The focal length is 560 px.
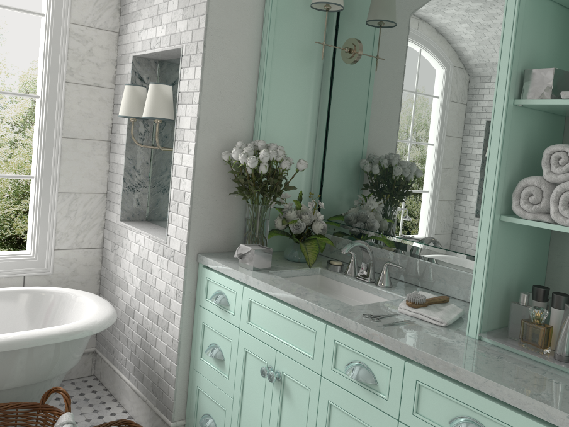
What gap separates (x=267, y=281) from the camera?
258 cm

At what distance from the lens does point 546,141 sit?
212 centimetres

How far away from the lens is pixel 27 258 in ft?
12.1

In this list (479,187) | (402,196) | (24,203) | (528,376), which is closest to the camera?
(528,376)

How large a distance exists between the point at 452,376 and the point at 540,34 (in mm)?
1250

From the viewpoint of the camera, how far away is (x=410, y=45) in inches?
110

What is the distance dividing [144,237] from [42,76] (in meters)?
1.24

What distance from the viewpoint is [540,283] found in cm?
224

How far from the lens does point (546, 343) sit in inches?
426

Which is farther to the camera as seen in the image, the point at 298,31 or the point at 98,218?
the point at 98,218

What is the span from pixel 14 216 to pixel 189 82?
6443 millimetres

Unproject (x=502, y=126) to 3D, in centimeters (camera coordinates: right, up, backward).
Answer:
(76, 31, -193)

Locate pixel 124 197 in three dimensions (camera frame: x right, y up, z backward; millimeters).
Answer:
(-1057, 108, -3720)

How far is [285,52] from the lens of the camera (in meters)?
3.12

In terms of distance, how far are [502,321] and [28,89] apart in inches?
312

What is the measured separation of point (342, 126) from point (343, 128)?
2 centimetres

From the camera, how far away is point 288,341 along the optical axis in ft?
8.00

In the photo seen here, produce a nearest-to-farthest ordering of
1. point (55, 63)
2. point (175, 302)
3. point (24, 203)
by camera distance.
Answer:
point (175, 302) → point (55, 63) → point (24, 203)

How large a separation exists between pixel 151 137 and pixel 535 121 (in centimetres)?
252

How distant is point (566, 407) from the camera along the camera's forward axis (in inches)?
59.9

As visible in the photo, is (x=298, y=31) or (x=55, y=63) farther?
(x=55, y=63)

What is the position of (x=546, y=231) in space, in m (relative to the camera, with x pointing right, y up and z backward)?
(1.04, -0.07, -2.21)

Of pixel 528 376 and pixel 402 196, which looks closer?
pixel 528 376
